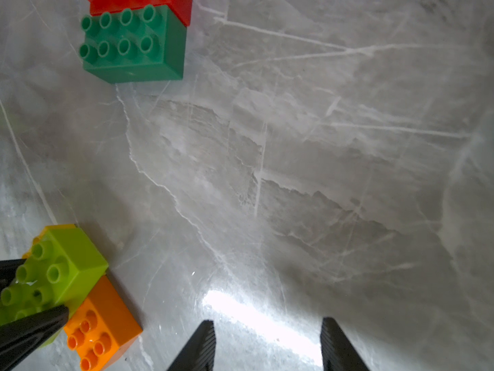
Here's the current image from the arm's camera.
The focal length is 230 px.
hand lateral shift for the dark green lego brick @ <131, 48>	0.079 m to the left
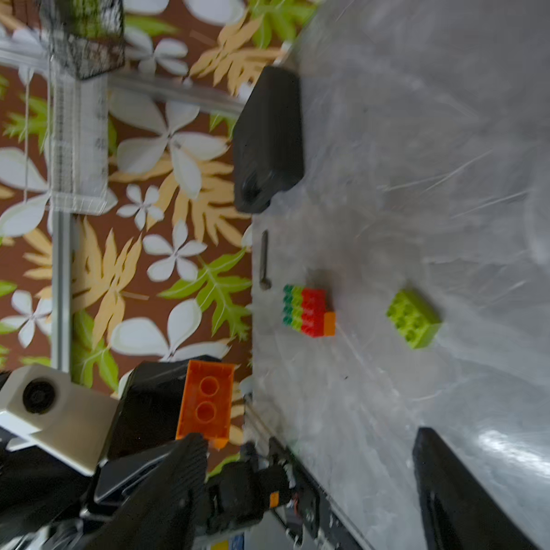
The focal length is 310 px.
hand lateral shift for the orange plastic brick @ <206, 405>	0.057 m to the left
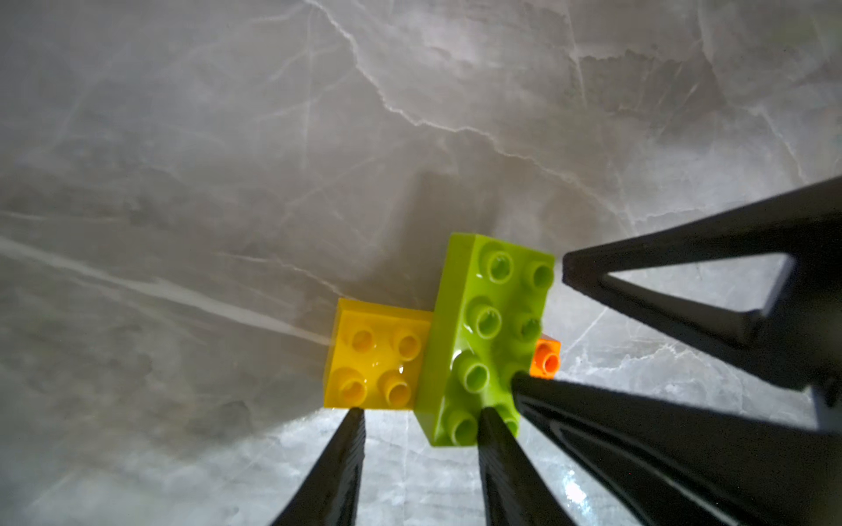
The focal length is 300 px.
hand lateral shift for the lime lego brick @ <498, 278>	0.024 m to the right
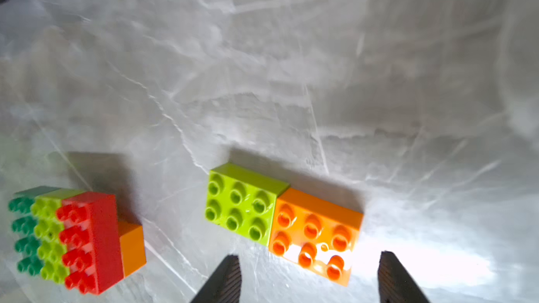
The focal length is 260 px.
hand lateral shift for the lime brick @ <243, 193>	0.036 m to the left
